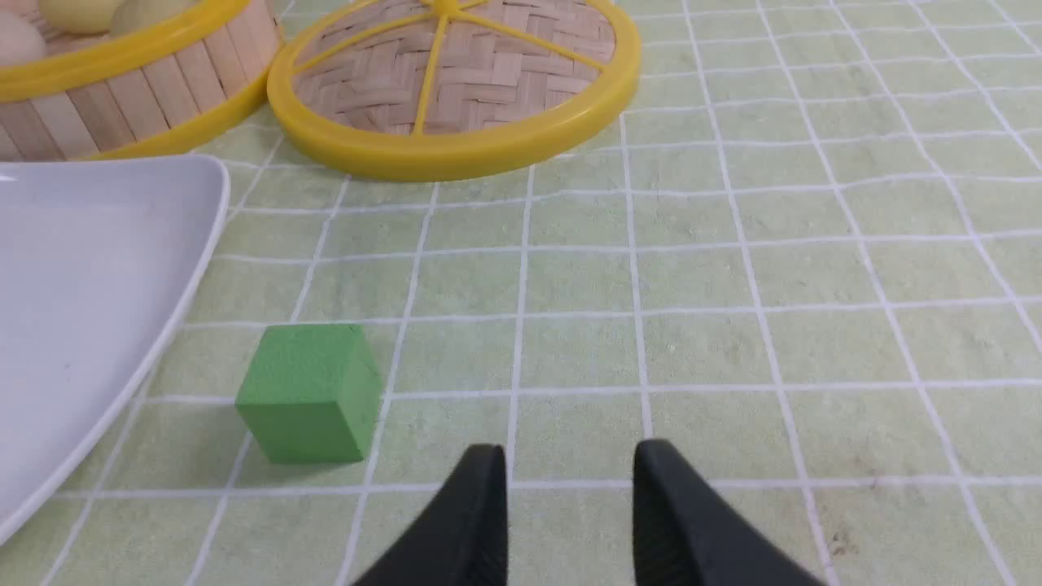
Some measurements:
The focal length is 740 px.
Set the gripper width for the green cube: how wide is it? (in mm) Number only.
52
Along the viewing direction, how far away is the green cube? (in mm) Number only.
240
